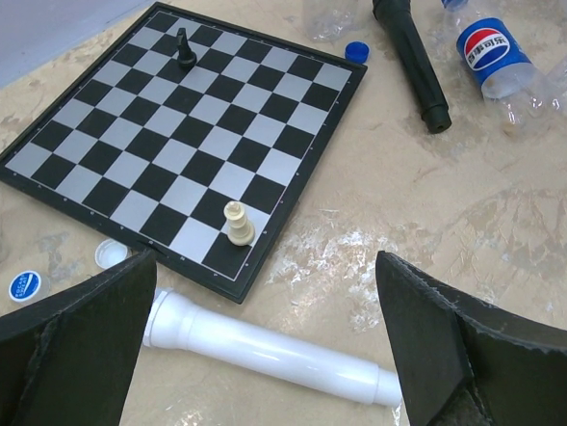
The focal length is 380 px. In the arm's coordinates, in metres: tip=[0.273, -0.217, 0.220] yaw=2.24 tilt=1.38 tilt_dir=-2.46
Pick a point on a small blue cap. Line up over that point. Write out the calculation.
Small blue cap: pixel (357, 50)
Going straight down, the gripper lands at: (285, 340)
Error right in the image: about 0.093 m
Error up in the image: about 0.353 m
Image right, in the arm's axes = (cos(yaw), sin(yaw)) = (cos(2.24), sin(2.24)) = (-0.620, 0.784)
Image up, in the arm's axes = (-sin(yaw), cos(yaw)) = (-0.784, -0.620)
Move = error right * image right + error up * image up = 0.093 * (-0.620, 0.784) + 0.353 * (-0.784, -0.620) = (-0.334, -0.146) m
Target = tip + move = (0.273, -0.217) + (-0.334, -0.146) = (-0.061, -0.363) m
Distance to move = sqrt((-0.334)^2 + (-0.146)^2) = 0.365 m
Lined up before moving (within 0.02 m)? 0.365 >= 0.02, so no
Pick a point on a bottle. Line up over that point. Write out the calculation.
Bottle: pixel (513, 86)
Going straight down, the gripper lands at: (285, 340)
Error right in the image: about 0.254 m
Error up in the image: about 0.261 m
Image right, in the arm's axes = (cos(yaw), sin(yaw)) = (cos(2.24), sin(2.24)) = (-0.620, 0.784)
Image up, in the arm's axes = (-sin(yaw), cos(yaw)) = (-0.784, -0.620)
Move = error right * image right + error up * image up = 0.254 * (-0.620, 0.784) + 0.261 * (-0.784, -0.620) = (-0.362, 0.037) m
Target = tip + move = (0.273, -0.217) + (-0.362, 0.037) = (-0.089, -0.180) m
Distance to move = sqrt((-0.362)^2 + 0.037^2) = 0.364 m
Lined up before moving (within 0.02 m)? 0.364 >= 0.02, so no
